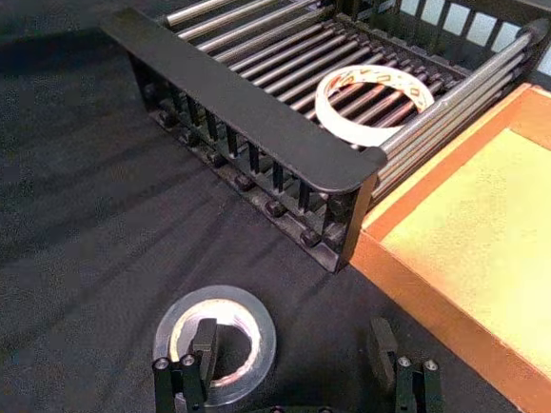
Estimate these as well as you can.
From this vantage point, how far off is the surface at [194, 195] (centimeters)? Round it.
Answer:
I'd estimate 27 cm.
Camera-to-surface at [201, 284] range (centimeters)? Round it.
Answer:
The depth is 23 cm.
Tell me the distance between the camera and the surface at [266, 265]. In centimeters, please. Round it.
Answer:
23 cm or so.
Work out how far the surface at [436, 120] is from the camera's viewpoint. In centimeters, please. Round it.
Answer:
Around 22 cm.
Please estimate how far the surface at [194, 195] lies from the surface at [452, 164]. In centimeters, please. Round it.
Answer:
18 cm or so.
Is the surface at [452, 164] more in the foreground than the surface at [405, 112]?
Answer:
yep
